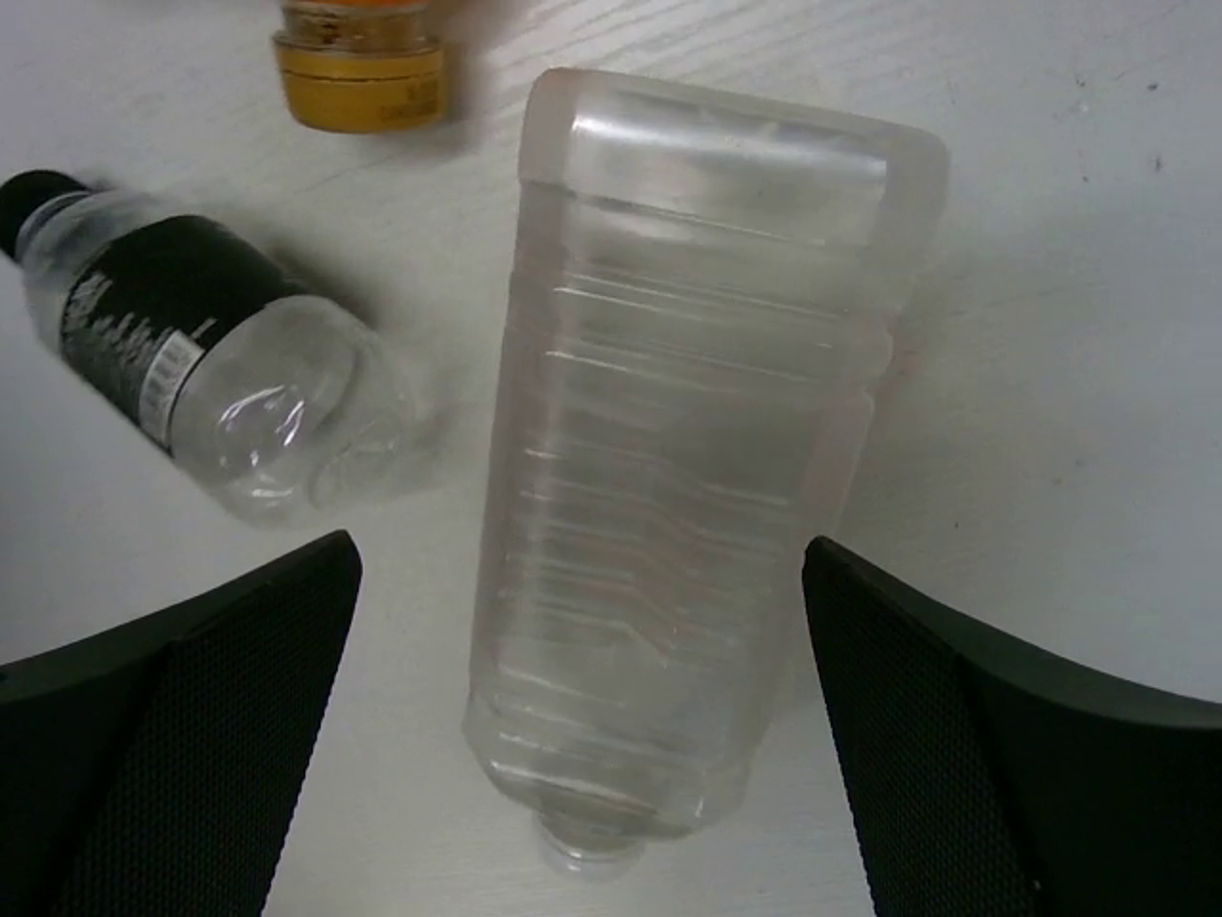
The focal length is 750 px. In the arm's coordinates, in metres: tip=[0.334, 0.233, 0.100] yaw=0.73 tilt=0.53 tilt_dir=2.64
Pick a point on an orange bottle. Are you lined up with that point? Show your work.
Orange bottle: pixel (363, 65)
Going straight down, the gripper lands at: (645, 419)
Error right in the picture ≈ -0.062 m
Error up in the picture ≈ 0.091 m
Picture right, in the arm's axes = (cos(yaw), sin(yaw)) = (cos(0.73), sin(0.73)) = (0.745, 0.667)
Picture up, in the arm's axes = (-sin(yaw), cos(yaw)) = (-0.667, 0.745)
Move = error right · picture right + error up · picture up = -0.062 · (0.745, 0.667) + 0.091 · (-0.667, 0.745) = (-0.107, 0.026) m
Target = tip + move = (0.334, 0.233) + (-0.107, 0.026) = (0.227, 0.259) m
Distance to move = √((-0.107)² + 0.026²) = 0.110 m
Lined up (within 0.02 m)? 0.110 ≥ 0.02, so no
